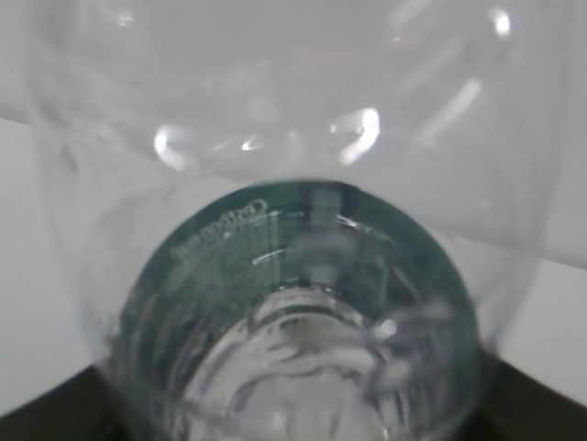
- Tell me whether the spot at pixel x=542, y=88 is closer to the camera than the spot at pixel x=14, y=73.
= yes
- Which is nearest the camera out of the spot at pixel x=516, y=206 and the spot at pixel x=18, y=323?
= spot at pixel x=18, y=323
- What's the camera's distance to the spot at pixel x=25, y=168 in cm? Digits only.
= 46
